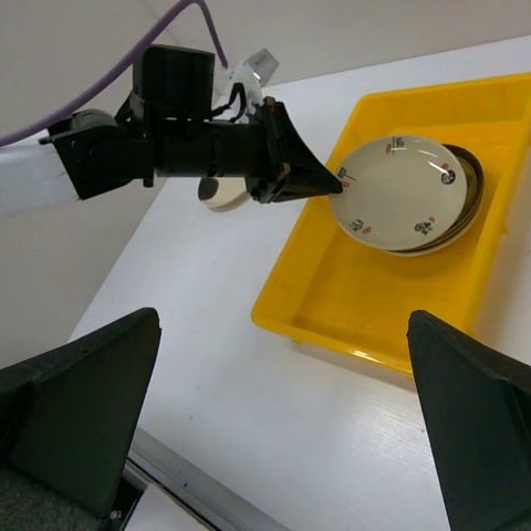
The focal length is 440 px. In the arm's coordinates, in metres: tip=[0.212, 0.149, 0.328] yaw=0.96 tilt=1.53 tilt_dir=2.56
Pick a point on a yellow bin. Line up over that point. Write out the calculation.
Yellow bin: pixel (336, 293)
Where the gripper would land: (489, 478)
Gap right in the picture ≈ -0.128 m
Gap up in the picture ≈ 0.225 m
Picture right, in the arm's axes = (cos(yaw), sin(yaw)) = (cos(0.96), sin(0.96)) = (0.574, 0.819)
Picture up, in the arm's axes = (-sin(yaw), cos(yaw)) = (-0.819, 0.574)
Move = gap right × picture right + gap up × picture up = -0.128 × (0.574, 0.819) + 0.225 × (-0.819, 0.574) = (-0.258, 0.024) m
New position = tip + move = (0.212, 0.149) + (-0.258, 0.024) = (-0.046, 0.173) m
Distance to move = √((-0.258)² + 0.024²) = 0.259 m
Lined up before moving (within 0.02 m)? 0.259 ≥ 0.02, so no
